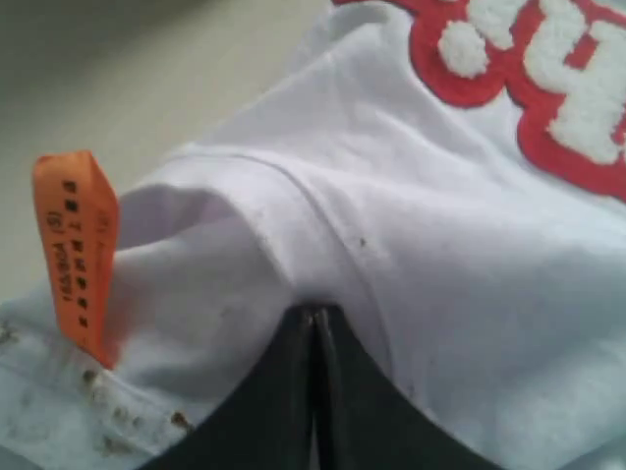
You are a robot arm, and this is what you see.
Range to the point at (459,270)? The camera is 0.129 metres from the point at (459,270).
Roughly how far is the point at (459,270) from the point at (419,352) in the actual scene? ~0.024 metres
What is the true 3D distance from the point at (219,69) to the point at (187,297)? 0.113 metres or so.
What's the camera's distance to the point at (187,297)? It's about 0.130 metres away.
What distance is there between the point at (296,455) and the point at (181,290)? Roughly 0.076 metres.
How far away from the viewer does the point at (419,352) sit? Roughly 0.128 metres from the viewpoint.
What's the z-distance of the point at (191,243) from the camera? Somewhere near 0.131 metres.
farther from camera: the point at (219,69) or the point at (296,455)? The point at (219,69) lies farther out.
